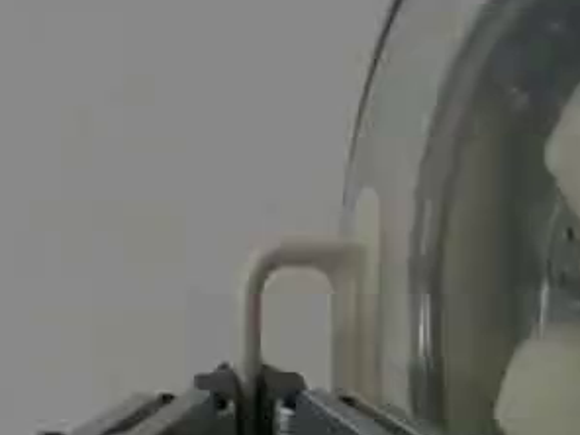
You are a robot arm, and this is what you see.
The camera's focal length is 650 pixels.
### What's the distance to point (x=326, y=144) from the camera position?
(A) 56.9 centimetres
(B) 19.8 centimetres
(C) 11.7 centimetres
(D) 33.6 centimetres
(A)

### Which has the larger distance to the camera, point (x=298, y=95) or point (x=579, y=208)?
(A) point (x=298, y=95)
(B) point (x=579, y=208)
(A)

### how far is point (x=216, y=4) from point (x=326, y=144) in real life
(A) 9.6 centimetres
(B) 26.8 centimetres
(C) 44.6 centimetres
(D) 16.1 centimetres
(D)

### Please report the distance between the lens and point (x=122, y=147).
(A) 78.5 centimetres
(B) 53.0 centimetres
(C) 35.7 centimetres
(B)

